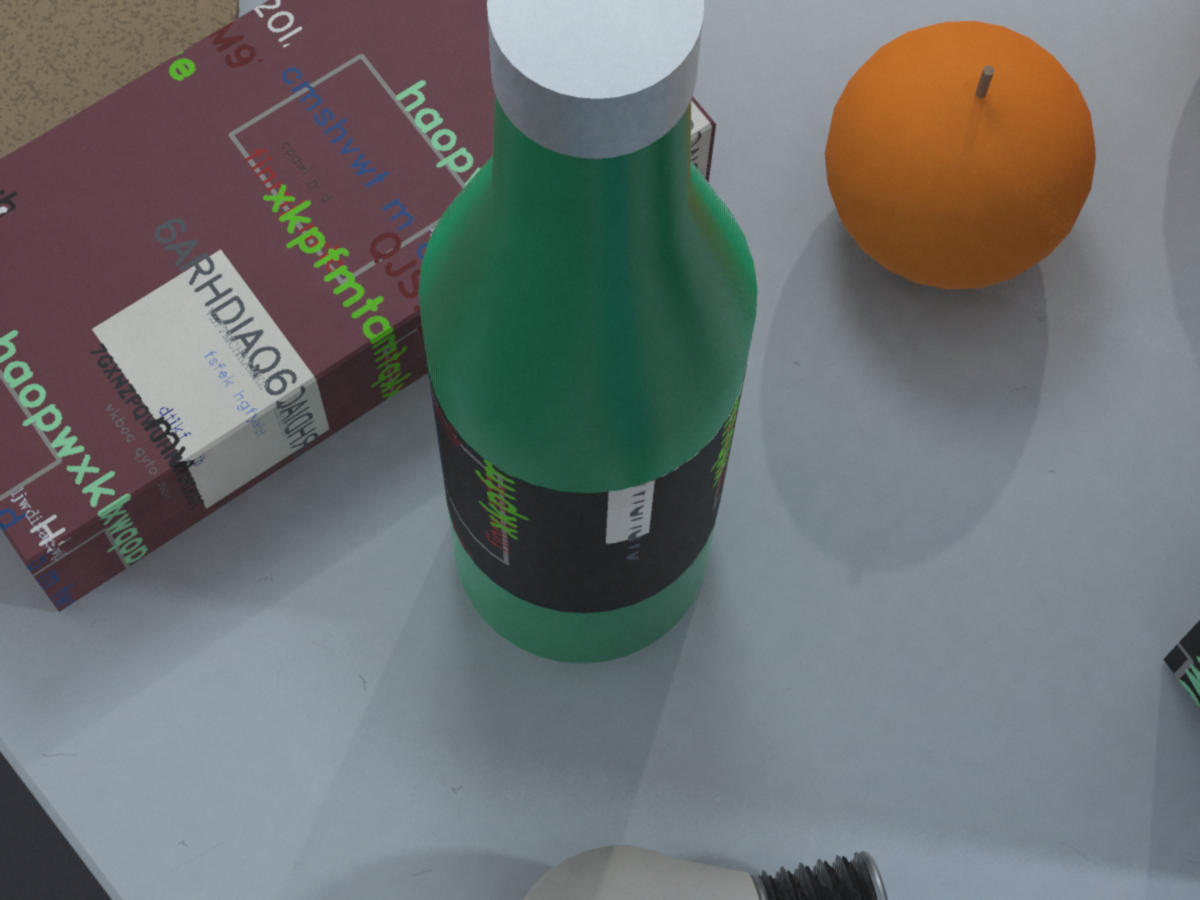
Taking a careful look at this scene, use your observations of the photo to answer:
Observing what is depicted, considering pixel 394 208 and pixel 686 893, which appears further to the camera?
pixel 394 208

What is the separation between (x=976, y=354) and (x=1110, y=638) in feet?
0.25

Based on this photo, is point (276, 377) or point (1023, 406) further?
point (1023, 406)

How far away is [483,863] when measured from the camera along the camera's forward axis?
19.58 inches

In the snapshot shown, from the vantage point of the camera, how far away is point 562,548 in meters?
0.44

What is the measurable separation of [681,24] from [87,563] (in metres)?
0.25

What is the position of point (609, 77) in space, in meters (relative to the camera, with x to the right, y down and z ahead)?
(0.001, -0.051, 0.305)

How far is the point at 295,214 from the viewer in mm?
515

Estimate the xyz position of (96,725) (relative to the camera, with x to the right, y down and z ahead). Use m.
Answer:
(-0.114, 0.062, 0.507)

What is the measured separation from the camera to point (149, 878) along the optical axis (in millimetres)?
495

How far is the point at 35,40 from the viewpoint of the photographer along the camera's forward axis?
566 mm

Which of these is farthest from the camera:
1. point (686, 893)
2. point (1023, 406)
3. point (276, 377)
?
point (1023, 406)

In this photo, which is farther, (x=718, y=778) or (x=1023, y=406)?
(x=1023, y=406)

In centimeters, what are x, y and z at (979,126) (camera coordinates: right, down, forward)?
(8.5, -7.2, 50.1)

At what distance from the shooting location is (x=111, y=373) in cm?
50.0

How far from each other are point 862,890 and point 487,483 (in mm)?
121

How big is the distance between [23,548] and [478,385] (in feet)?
0.49

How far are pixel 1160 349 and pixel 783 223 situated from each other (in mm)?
97

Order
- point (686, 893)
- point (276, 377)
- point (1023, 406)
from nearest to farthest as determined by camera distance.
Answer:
point (686, 893), point (276, 377), point (1023, 406)

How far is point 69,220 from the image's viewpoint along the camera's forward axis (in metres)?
0.51

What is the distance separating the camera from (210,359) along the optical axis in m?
0.50

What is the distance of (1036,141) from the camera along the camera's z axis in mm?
503

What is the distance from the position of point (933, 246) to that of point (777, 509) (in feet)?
0.23
